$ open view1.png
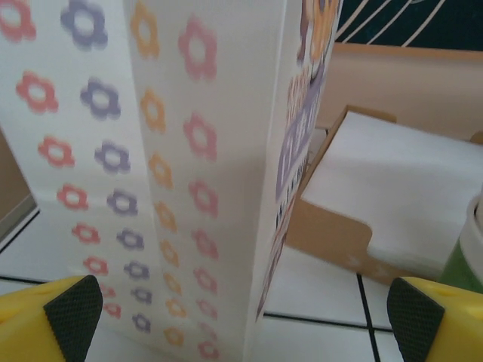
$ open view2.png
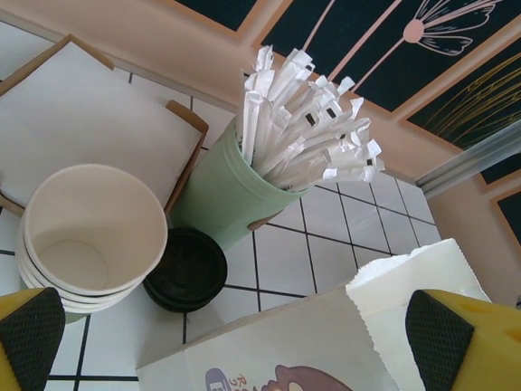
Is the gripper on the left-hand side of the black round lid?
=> nope
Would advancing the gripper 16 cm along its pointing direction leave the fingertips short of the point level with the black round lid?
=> yep
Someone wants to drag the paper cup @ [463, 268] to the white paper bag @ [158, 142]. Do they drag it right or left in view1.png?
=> left
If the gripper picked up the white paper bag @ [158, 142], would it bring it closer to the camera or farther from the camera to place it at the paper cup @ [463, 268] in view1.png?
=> farther
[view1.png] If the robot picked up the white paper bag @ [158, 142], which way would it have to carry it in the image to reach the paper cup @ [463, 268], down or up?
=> down
